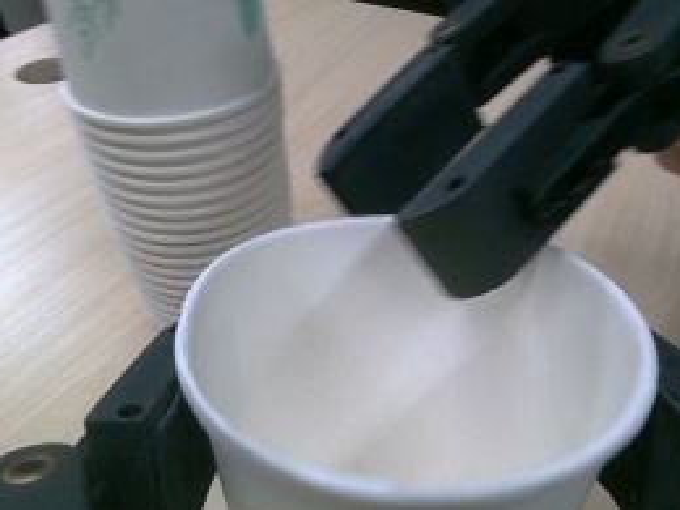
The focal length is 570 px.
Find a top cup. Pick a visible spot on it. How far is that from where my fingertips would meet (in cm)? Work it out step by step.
Where the fingertips would meet: at (393, 351), depth ≈ 11.4 cm
Top cup: at (163, 58), depth ≈ 15.9 cm
Forward = object depth − fingertip depth = 15.9 − 11.4 = 4.5 cm
Right of the fingertips ≈ -6.1 cm
Down from the fingertips ≈ -8.0 cm
Distance = √(forward² + right² + down²) = √(4.5² + (-6.1)² + (-8.0)²) = 11.0 cm
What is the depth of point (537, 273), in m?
0.091
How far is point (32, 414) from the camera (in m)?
0.216
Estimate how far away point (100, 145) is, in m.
0.181
